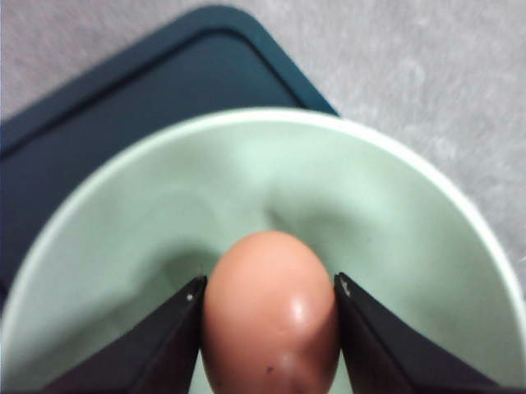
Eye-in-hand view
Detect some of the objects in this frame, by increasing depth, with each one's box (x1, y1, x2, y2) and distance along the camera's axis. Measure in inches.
light green bowl: [2, 109, 526, 389]; 4.9 in
black tray: [0, 7, 335, 303]; 7.1 in

